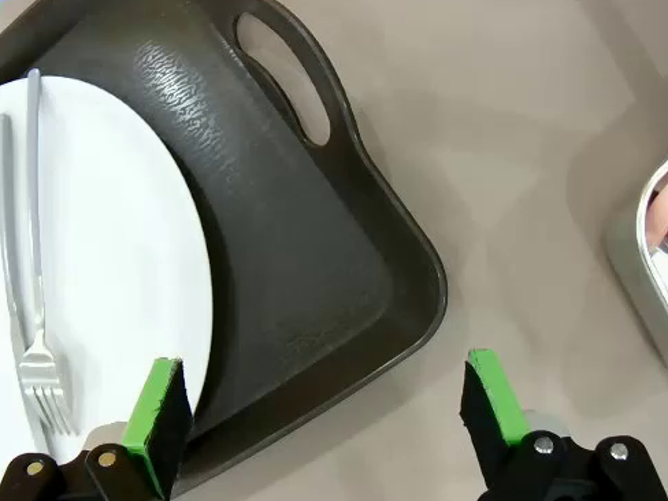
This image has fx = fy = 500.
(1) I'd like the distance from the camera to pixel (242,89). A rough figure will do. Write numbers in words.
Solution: twenty-five centimetres
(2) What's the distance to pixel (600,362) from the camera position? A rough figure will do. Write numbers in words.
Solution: twenty-three centimetres
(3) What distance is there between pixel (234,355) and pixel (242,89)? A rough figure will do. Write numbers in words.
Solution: fourteen centimetres
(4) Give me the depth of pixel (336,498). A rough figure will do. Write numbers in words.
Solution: twenty-four centimetres
